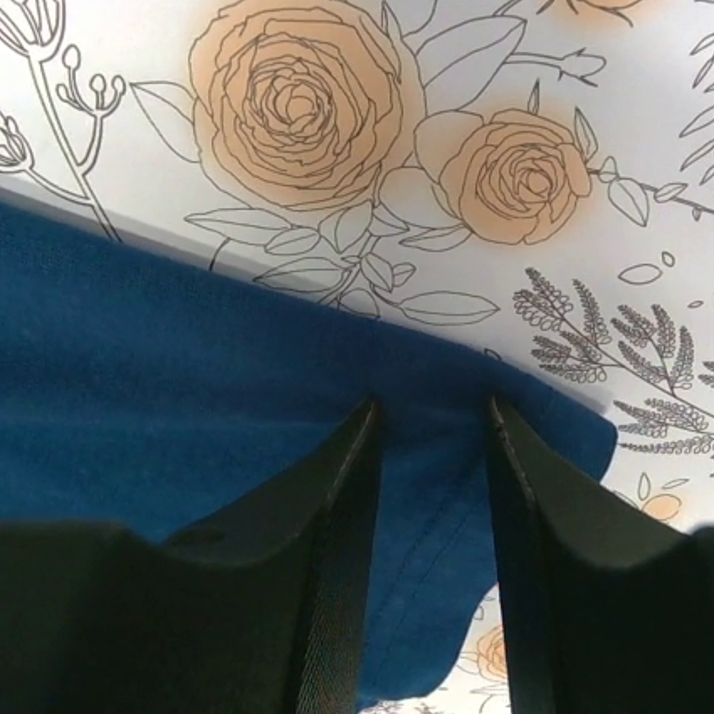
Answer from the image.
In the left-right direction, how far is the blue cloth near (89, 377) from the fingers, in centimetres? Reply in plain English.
The arm's lateral step to align the jaws with the blue cloth is 7.3cm to the left.
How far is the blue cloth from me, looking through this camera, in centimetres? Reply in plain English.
The camera is separated from the blue cloth by 14.0cm.
